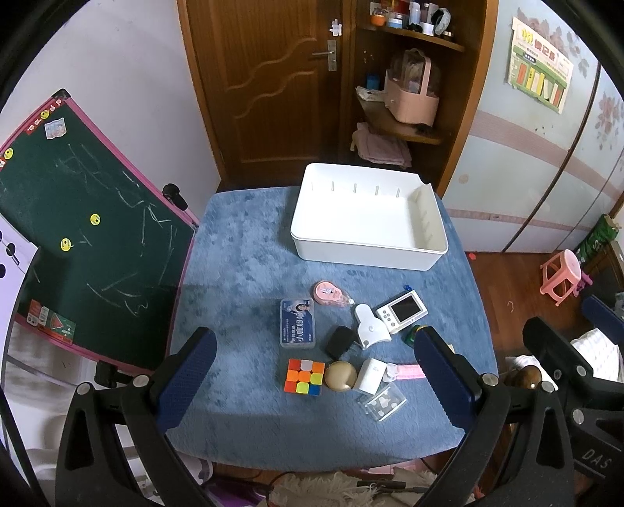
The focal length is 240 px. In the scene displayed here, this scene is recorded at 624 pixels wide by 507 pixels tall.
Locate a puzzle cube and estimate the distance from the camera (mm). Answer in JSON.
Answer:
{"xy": [306, 377], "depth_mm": 322}

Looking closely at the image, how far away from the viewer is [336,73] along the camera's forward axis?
968 millimetres

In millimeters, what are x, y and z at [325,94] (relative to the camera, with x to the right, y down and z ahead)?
(67, -909, 1078)

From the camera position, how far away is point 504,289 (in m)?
1.120

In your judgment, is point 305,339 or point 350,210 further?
point 350,210

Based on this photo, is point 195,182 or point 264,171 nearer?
point 195,182

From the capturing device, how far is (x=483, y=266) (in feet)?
3.982

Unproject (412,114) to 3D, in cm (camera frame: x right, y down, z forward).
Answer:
(38.6, -56.8, 74.8)

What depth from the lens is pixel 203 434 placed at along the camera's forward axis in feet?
0.994

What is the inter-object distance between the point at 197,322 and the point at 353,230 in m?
0.385

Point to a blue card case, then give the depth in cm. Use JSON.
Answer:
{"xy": [298, 323], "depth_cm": 38.8}

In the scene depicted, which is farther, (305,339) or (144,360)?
(144,360)

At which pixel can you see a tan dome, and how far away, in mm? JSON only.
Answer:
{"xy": [341, 375], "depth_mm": 350}

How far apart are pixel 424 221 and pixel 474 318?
0.819 ft

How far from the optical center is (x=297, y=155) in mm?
1432

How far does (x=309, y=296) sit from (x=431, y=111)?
85.1 centimetres

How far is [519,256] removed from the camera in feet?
4.092

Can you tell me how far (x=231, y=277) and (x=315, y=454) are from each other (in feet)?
1.220

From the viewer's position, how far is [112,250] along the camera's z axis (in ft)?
1.350

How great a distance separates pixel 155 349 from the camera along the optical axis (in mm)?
485

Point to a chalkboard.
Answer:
(82, 230)
